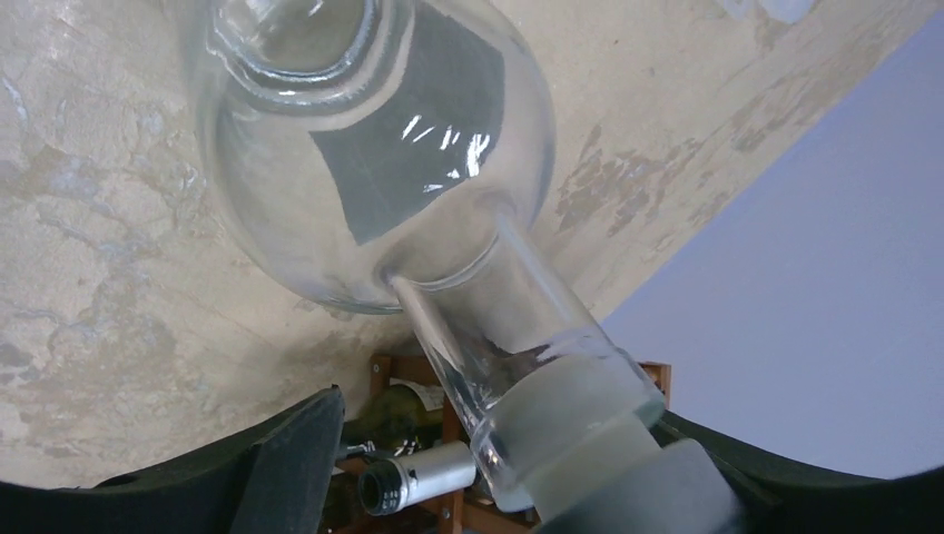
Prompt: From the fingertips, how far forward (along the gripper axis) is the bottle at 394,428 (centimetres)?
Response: Approximately 11.6 centimetres.

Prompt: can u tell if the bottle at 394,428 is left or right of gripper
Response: Left.

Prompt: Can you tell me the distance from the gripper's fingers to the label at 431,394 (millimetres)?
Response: Approximately 260 millimetres.

